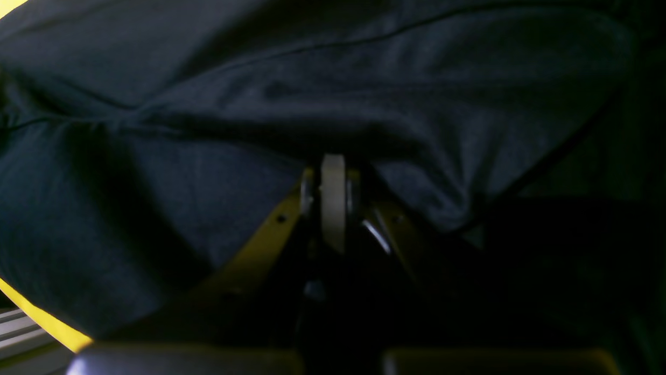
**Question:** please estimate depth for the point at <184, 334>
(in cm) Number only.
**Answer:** 4.8

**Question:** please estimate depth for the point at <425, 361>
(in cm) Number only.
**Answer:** 3.8

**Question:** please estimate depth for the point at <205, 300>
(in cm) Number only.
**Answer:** 5.6

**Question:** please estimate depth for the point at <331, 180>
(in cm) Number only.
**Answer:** 9.5

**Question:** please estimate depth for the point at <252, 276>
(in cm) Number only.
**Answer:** 6.2

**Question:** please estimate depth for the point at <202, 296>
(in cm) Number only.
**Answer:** 5.7

